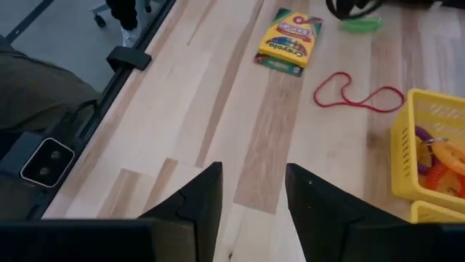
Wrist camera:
On screen, must the yellow basket at <433, 110> move down or up to reach the yellow-and-green crayon box at <288, 42>? -> up
Which is it in the photo: is the yellow-and-green crayon box at <288, 42> to the left or to the right of the yellow basket at <433, 110>? -> left
After a forward step of 46 cm, would the gripper's fingertips sit beyond the yellow-and-green crayon box at <288, 42>? (yes/no) -> yes
